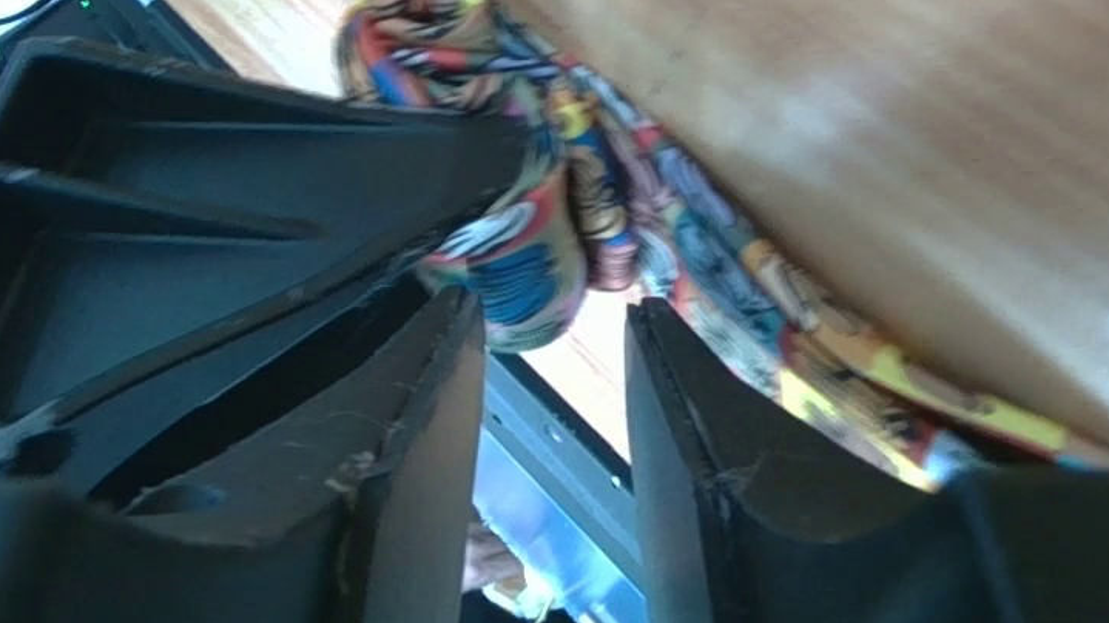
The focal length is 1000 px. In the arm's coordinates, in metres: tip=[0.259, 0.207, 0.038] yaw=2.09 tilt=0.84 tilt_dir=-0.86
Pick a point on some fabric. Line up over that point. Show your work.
Fabric: at (616, 216)
Where the gripper would land: (659, 213)
Error right in the picture ≈ -0.008 m
Error up in the picture ≈ -0.009 m
Picture right, in the arm's axes = (cos(yaw), sin(yaw)) = (cos(2.09), sin(2.09)) = (-0.496, 0.868)
Picture up, in the arm's axes = (-sin(yaw), cos(yaw)) = (-0.868, -0.496)
Move = error right * picture right + error up * picture up = -0.008 * (-0.496, 0.868) + (-0.009) * (-0.868, -0.496) = (0.012, -0.002) m
Target = tip + move = (0.259, 0.207) + (0.012, -0.002) = (0.271, 0.205) m
Length of the move = sqrt(0.012^2 + (-0.002)^2) = 0.012 m
Lined up already (within 0.02 m)? 0.012 < 0.02, so yes
